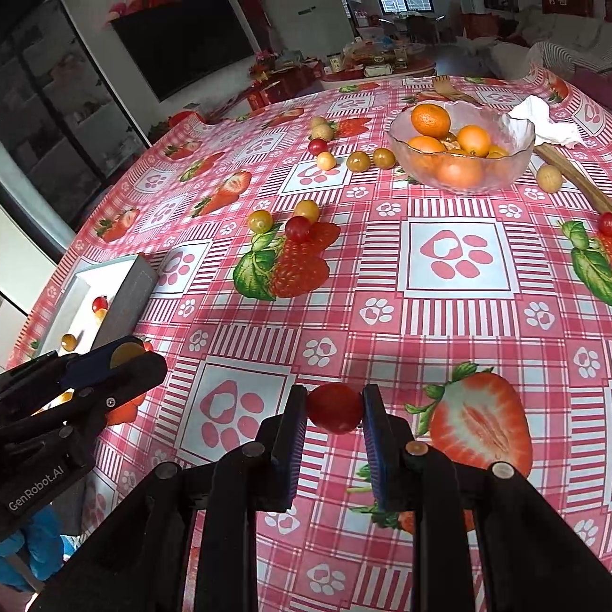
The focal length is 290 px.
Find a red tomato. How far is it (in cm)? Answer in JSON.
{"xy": [334, 407], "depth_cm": 11.1}
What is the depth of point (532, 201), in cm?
17.7
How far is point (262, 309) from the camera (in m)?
0.19
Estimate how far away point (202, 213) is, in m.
0.30
